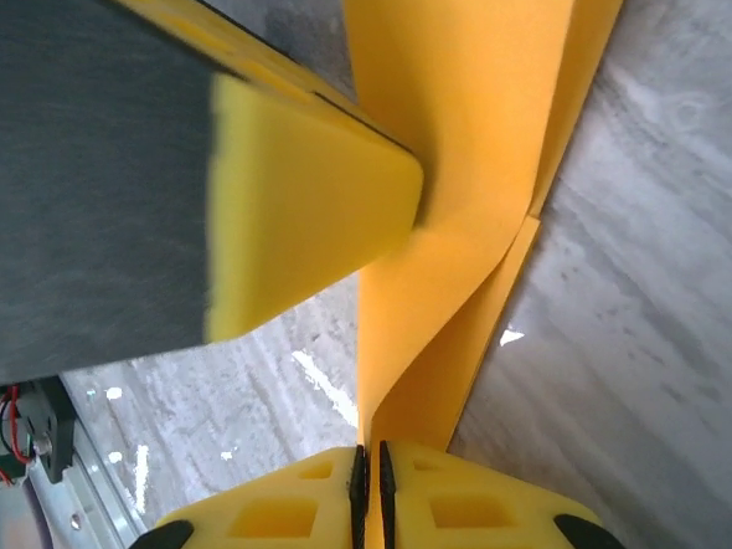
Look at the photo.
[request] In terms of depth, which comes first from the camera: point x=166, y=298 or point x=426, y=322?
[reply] Point x=166, y=298.
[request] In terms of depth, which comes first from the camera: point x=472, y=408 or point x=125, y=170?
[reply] Point x=125, y=170.
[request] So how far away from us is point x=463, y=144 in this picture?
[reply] ~7.8 centimeters.
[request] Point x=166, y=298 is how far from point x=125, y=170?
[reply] ~1.7 centimeters.
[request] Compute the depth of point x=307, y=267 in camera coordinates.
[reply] ~7.1 centimeters.
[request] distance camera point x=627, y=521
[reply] ~7.2 centimeters.
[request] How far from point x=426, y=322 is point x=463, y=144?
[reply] ~3.1 centimeters.
